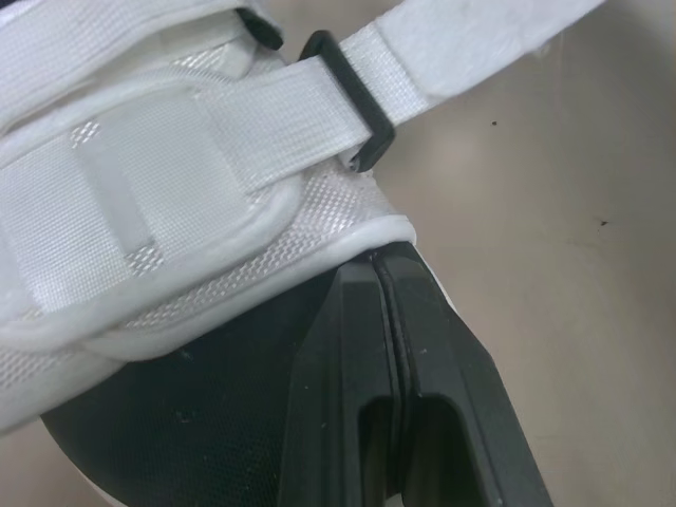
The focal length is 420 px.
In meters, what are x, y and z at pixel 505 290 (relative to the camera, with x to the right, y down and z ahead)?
(0.065, 0.015, 0.162)

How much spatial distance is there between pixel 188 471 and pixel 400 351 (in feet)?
0.178

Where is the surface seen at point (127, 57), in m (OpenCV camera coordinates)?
(-0.042, -0.039, 0.081)

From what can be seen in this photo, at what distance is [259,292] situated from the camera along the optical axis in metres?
0.084

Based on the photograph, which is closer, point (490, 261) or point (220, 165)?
point (220, 165)

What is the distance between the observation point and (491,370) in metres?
0.063

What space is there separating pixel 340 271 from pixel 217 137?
36 mm

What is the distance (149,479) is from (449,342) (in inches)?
2.71

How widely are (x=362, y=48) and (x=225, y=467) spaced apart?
0.093 metres

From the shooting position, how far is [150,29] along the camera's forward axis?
0.263 feet

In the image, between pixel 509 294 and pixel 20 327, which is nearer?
pixel 20 327

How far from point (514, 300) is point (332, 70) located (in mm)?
114

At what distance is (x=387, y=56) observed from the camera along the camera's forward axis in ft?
0.296

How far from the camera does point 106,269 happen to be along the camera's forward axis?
0.253 feet

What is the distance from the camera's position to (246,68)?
9.1 centimetres

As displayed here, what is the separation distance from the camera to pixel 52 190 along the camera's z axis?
3.08 inches

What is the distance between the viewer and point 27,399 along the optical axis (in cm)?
8.1

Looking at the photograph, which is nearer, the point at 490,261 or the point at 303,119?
the point at 303,119

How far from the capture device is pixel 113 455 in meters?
0.087

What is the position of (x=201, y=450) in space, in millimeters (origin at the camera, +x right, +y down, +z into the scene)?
(-28, 41, 85)
